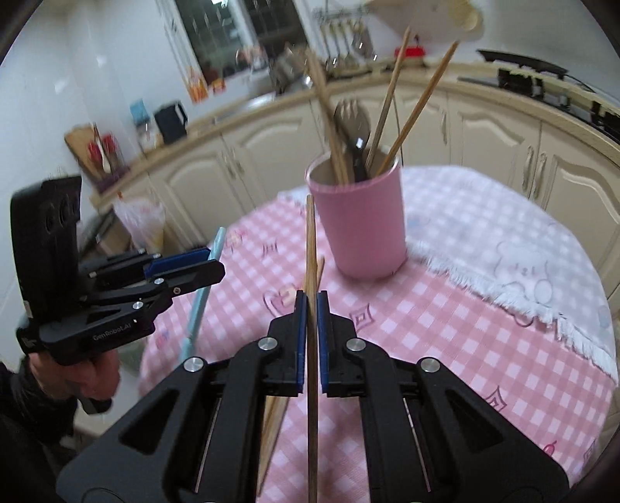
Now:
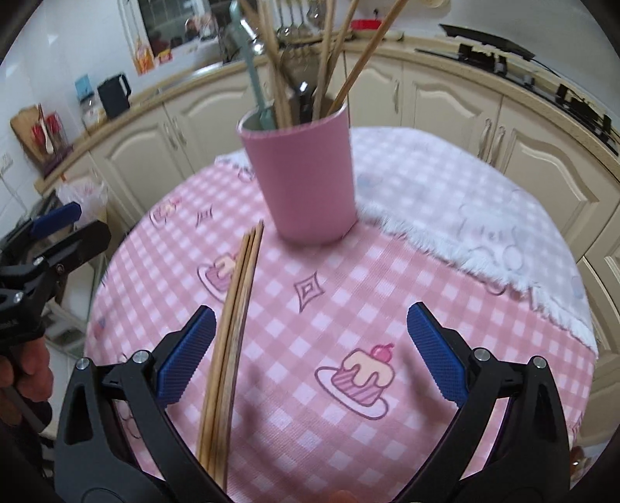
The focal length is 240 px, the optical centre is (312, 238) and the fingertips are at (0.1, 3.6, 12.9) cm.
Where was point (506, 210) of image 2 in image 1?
[541, 245]
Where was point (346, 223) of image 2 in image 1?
[396, 261]
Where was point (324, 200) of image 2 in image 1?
[378, 242]
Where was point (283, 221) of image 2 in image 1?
[343, 260]
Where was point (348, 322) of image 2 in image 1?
[393, 347]
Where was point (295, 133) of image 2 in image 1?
[357, 189]
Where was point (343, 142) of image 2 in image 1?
[394, 193]
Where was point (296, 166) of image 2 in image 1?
[356, 215]
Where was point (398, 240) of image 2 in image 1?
[441, 277]
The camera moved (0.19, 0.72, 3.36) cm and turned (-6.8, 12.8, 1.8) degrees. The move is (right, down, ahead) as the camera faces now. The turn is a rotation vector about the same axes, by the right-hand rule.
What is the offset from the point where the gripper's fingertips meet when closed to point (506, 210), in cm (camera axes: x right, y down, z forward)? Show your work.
Same point in image 1: (541, 245)
Lens distortion: too large to triangulate
Depth: about 20.2 cm
Right of the camera: about 21.8 cm
Down from the camera: about -3.1 cm
Offset = (right, down, depth) - fingertips = (21.8, -3.1, 20.2) - (0.1, 3.6, 12.9) = (21.7, -6.7, 7.3) cm
Between the fingers? no
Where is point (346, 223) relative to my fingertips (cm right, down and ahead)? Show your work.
Same point in image 1: (396, 261)
Lens distortion: small
With the camera's turn undone = (396, 261) rotated by (6.8, -12.8, -1.8) degrees = (339, 230)
Parallax in x = 339 - 346 = -7 px, too small to triangulate
Depth: about 20.9 cm
Right of the camera = (x - centre x) * depth / focal length = (346 - 312) * 20.9 / 240 = 3.0 cm
Down from the camera = (y - centre y) * depth / focal length = (223 - 238) * 20.9 / 240 = -1.3 cm
Offset = (right, down, depth) - fingertips = (3.0, -1.3, 20.9) - (0.1, 3.6, 12.9) = (2.9, -4.9, 8.0) cm
Between the fingers? no
